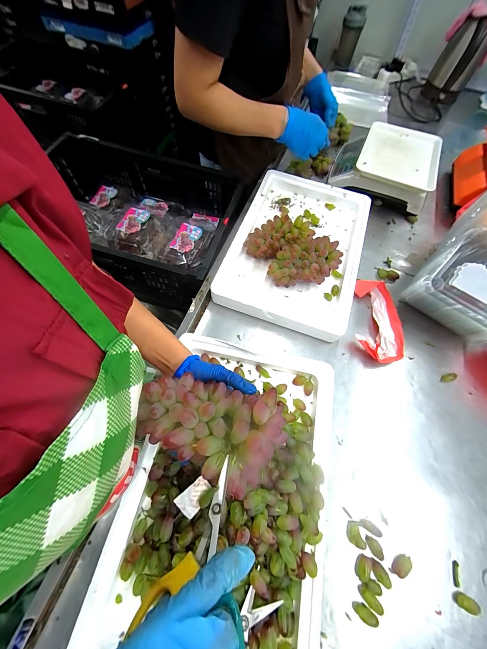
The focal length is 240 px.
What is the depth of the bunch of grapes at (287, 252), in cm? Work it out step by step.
Opposite edges: (266, 221), (322, 282)
Real span ≈ 18.5 cm
Apparent span = √((322 − 266)² + (282 − 221)²) = 83 px
Distance = focal length × real span ÷ apparent span = 240 × 18.5 ÷ 83 = 53.5 cm
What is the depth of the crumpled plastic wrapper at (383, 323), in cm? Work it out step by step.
Opposite edges: (378, 280), (381, 364)
Real span ≈ 18.8 cm
Apparent span = √((381 − 378)² + (364 − 280)²) = 84 px
Distance = focal length × real span ÷ apparent span = 240 × 18.8 ÷ 84 = 53.7 cm
